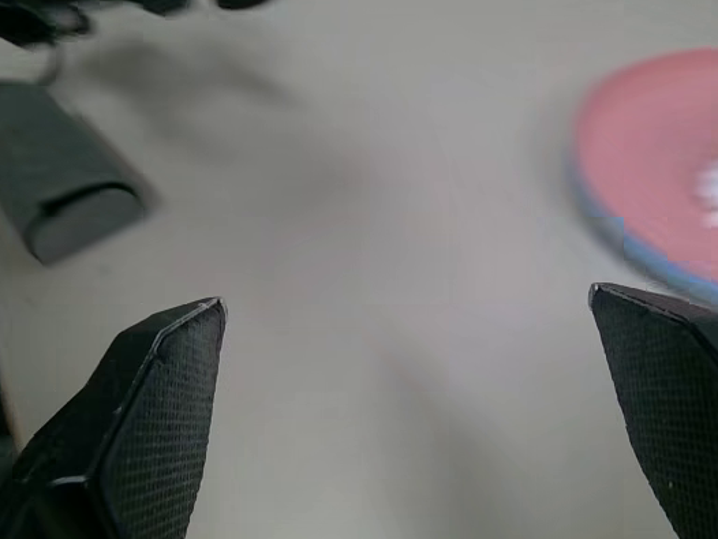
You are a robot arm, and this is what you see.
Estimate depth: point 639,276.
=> 24.0 cm.
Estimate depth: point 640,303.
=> 8.4 cm.
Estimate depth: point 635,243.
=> 24.6 cm.
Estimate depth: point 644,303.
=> 8.4 cm.
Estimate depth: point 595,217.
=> 27.0 cm.
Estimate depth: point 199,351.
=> 8.6 cm.
